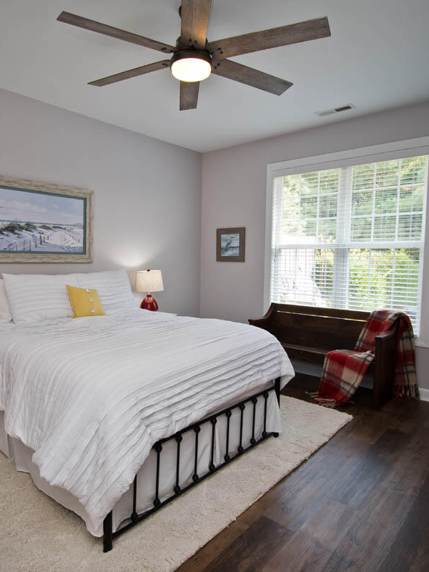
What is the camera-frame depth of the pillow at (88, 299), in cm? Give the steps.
Edges: (66, 285), (105, 313)
Real span across the line of sight ≈ 42.8 cm
Apparent span = √((105 − 66)² + (313 − 285)²) = 48 px
Focal length ≈ 360 px
Distance = focal length × real span ÷ apparent span = 360 × 42.8 ÷ 48 = 321.0 cm
